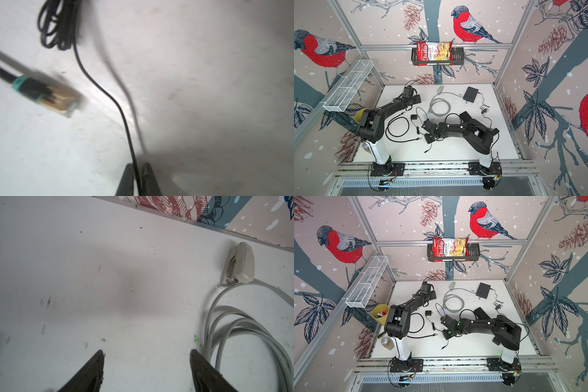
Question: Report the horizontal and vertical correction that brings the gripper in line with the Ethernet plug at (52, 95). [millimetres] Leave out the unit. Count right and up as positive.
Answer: [-53, +37]

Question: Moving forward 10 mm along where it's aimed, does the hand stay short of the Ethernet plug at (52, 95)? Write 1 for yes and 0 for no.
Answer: 1

